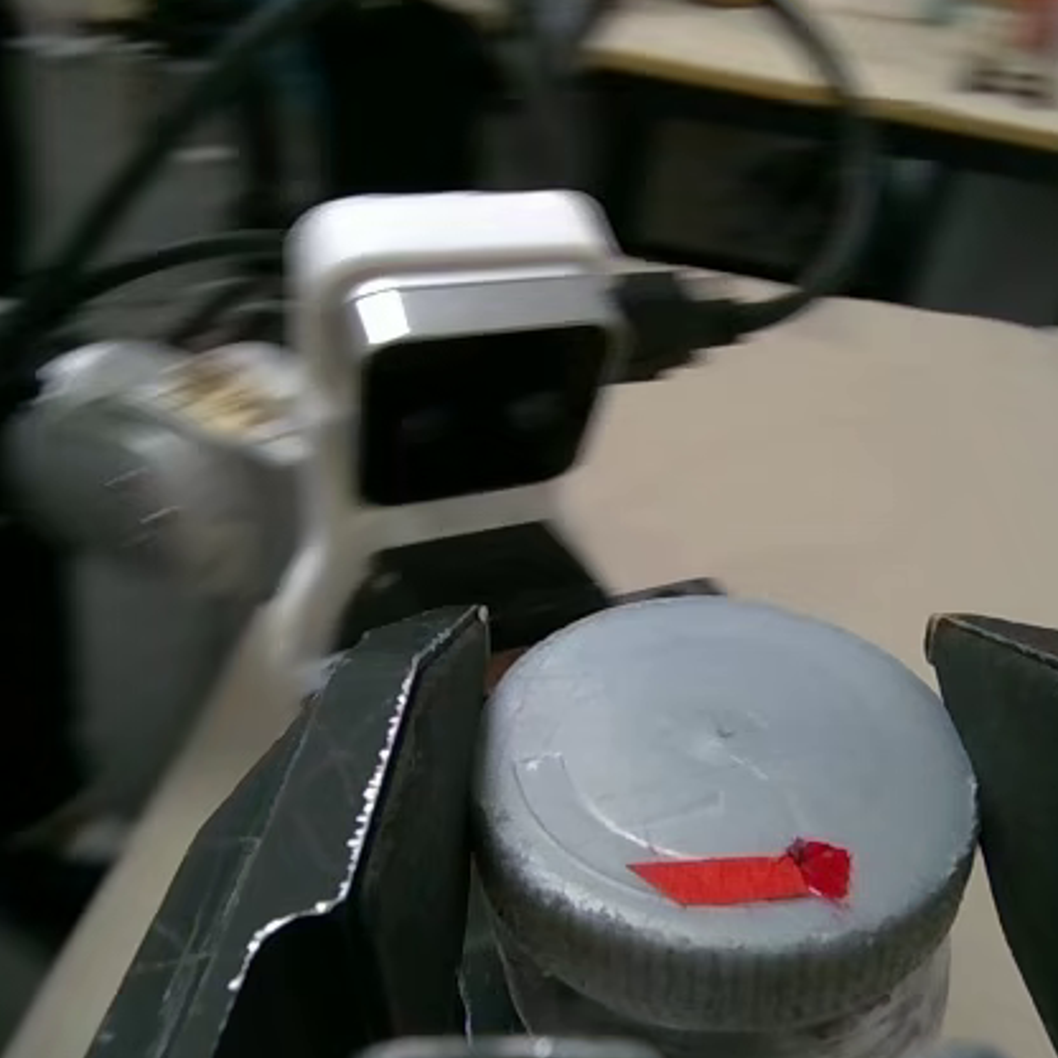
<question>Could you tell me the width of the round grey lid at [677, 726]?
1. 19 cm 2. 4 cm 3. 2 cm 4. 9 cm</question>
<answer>2. 4 cm</answer>
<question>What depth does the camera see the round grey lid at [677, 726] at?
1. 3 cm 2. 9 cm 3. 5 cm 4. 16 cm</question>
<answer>2. 9 cm</answer>
